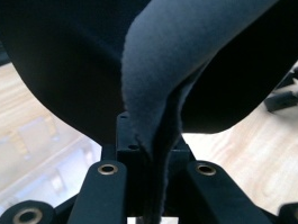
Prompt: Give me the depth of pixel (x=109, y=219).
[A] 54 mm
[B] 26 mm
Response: A

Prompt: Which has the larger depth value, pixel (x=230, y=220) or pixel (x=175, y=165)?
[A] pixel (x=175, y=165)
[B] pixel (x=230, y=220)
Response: A

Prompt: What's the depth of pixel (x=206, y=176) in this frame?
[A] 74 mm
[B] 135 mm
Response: A

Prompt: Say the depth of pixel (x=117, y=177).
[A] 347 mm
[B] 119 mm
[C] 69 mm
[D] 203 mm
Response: C

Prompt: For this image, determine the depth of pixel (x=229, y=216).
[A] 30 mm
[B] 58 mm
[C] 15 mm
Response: B

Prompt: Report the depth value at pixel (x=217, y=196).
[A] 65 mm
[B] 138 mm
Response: A

